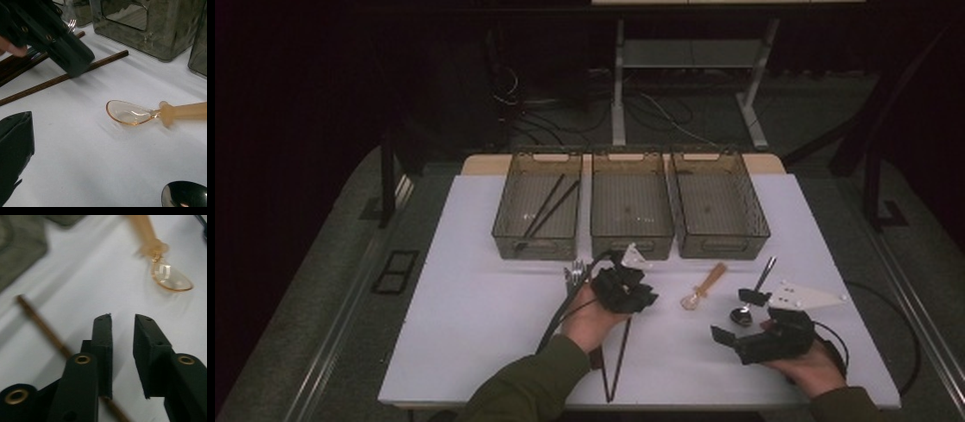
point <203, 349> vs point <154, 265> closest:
point <203, 349>
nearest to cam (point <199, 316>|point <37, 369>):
point <37, 369>
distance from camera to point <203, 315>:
147 mm
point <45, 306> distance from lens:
135 mm
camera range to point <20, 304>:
133 mm
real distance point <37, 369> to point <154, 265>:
125 mm
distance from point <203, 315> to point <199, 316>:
4 mm
